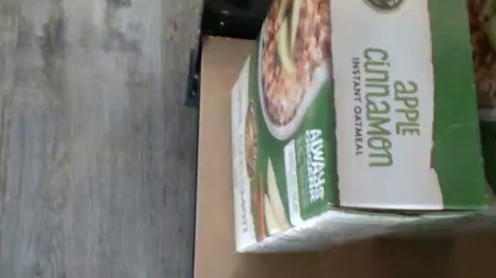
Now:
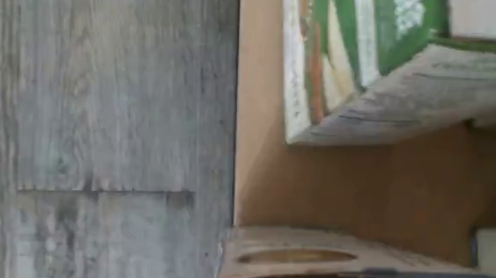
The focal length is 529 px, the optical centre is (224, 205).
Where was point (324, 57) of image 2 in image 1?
[265, 197]
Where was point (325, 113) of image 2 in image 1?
[267, 235]
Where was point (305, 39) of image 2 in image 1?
[250, 179]
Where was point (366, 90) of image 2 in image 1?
[294, 226]
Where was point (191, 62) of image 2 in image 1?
[155, 181]
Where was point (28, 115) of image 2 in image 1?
[10, 225]
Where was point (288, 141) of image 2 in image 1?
[239, 250]
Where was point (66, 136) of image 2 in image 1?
[44, 243]
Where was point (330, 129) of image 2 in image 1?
[272, 244]
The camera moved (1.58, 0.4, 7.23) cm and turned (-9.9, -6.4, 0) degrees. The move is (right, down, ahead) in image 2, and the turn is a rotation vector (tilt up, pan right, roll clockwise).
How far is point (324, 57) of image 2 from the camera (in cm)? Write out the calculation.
Match in image 1: (265, 197)
Lens distortion: small
With the camera's turn undone = (265, 197) rotated by (9.9, 6.4, 0) degrees = (327, 103)
Disparity in y = 103 - 57 = 46 px
Pixels from centre = 103 - 205 = -102 px
Depth = (focal length × move down - pixels from centre × move ahead) / disparity = (529 × 0.4 - (-102) × 7.23) / 46 = (211.6 - (-737.46)) / 46 = 949.06 / 46 = 20.6 cm
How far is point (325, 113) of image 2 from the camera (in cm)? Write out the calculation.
Match in image 1: (267, 235)
Lens distortion: small
With the camera's turn undone = (267, 235) rotated by (9.9, 6.4, 0) degrees = (328, 143)
Disparity in y = 143 - 113 = 30 px
Pixels from centre = 143 - 205 = -62 px
Depth = (focal length × move down - pixels from centre × move ahead) / disparity = (529 × 0.4 - (-62) × 7.23) / 30 = (211.6 - (-448.26)) / 30 = 659.86 / 30 = 22.0 cm
